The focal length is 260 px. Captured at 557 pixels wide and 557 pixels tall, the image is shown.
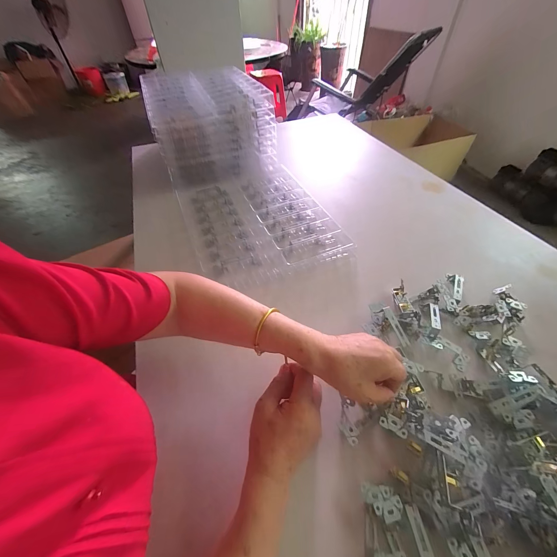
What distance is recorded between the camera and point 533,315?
47.6cm

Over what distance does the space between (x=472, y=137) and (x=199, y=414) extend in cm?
251.0

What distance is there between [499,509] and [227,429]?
328 mm

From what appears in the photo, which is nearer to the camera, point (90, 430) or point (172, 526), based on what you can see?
point (90, 430)

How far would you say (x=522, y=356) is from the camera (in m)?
0.396

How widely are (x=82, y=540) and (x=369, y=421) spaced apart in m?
0.323

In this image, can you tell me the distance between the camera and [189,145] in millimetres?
722

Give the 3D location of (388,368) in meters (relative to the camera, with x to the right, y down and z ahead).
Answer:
(0.130, 0.106, 0.304)

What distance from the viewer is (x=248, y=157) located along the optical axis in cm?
81.8

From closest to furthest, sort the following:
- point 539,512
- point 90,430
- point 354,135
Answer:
point 90,430
point 539,512
point 354,135

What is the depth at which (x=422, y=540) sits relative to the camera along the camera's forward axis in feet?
0.907

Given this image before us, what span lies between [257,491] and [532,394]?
1.187ft

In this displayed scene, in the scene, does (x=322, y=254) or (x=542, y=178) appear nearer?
(x=322, y=254)

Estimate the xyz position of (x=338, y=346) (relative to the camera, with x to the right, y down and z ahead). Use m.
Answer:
(0.074, 0.084, 0.319)

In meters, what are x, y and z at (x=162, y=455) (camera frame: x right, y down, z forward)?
(-0.152, 0.232, 0.339)

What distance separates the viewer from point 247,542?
24.8 cm

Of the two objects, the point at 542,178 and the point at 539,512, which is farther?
the point at 542,178

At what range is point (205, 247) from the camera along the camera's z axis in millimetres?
624

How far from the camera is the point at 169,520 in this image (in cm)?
29.9

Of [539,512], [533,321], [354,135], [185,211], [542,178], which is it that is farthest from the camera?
[542,178]

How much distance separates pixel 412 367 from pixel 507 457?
14.2 cm

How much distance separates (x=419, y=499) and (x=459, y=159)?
2.520m

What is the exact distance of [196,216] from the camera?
70.5 cm
